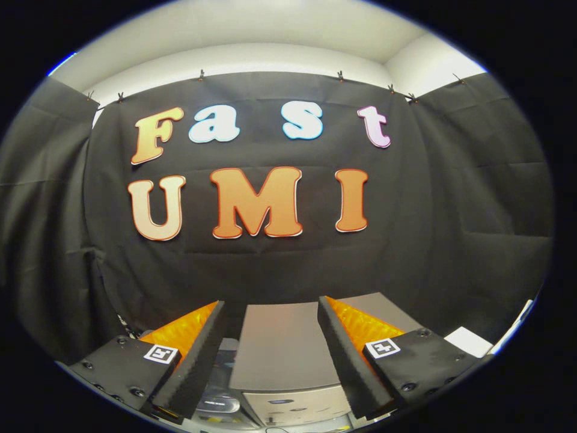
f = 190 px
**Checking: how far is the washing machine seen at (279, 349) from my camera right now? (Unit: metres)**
0.324 m

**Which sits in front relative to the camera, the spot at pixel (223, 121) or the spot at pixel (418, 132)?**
the spot at pixel (223, 121)

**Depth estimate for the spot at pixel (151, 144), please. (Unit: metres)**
0.679 m

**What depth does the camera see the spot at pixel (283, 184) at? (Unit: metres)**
0.767 m

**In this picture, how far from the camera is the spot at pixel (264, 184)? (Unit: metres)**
0.758 m

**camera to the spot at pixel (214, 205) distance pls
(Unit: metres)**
0.740 m

